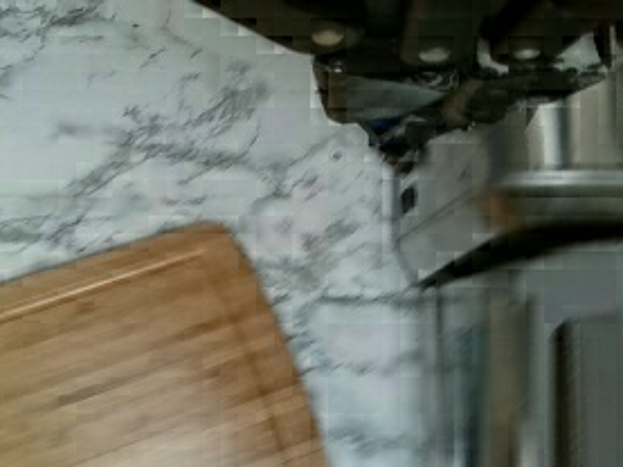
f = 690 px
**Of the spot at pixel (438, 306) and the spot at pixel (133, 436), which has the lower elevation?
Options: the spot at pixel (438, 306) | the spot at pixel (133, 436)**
the spot at pixel (133, 436)

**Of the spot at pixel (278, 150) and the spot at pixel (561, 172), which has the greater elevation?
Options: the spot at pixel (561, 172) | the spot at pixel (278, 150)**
the spot at pixel (561, 172)

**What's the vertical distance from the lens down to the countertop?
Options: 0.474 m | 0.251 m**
0.474 m

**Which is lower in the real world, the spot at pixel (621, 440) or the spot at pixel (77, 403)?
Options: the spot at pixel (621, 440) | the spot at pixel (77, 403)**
the spot at pixel (77, 403)

